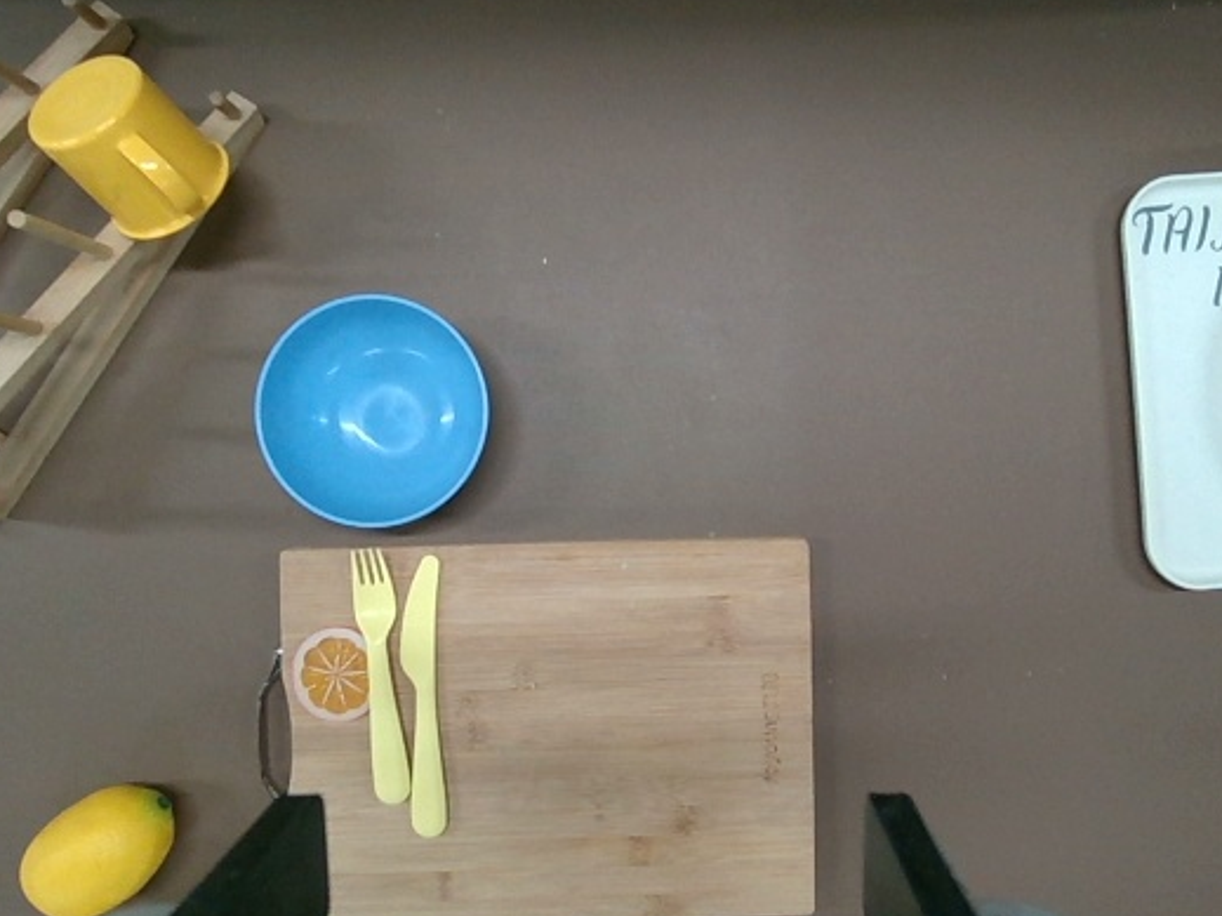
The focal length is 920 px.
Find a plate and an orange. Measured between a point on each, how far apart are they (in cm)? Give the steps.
Plate: pixel (373, 406), depth: about 56.7 cm
Orange: pixel (330, 681), depth: about 56.2 cm
Gap in the image plane: about 17.2 cm
Depth gap = 56.7 - 56.2 = 0.5 cm
Total distance = sqrt(gap in the image plane^2 + depth gap^2) = sqrt(17.2^2 + 0.5^2) = 17.2 cm
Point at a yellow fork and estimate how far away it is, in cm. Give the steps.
Location: (368, 566)
Edges: (371, 548), (391, 804)
Apparent size = sqrt((391 - 371)^2 + (804 - 548)^2) = 257 px
True size: about 15.8 cm
Distance from the camera = focal length * true size / apparent size = 920 * 15.8 / 257 = 56.6 cm
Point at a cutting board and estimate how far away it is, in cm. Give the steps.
Location: (625, 681)
Edges: (293, 739), (811, 727)
Apparent size = sqrt((811 - 293)^2 + (739 - 727)^2) = 518 px
True size: about 32.2 cm
Distance from the camera = focal length * true size / apparent size = 920 * 32.2 / 518 = 57.2 cm
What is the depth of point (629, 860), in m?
0.567
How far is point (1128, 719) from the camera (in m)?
0.586
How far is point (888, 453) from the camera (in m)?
0.585
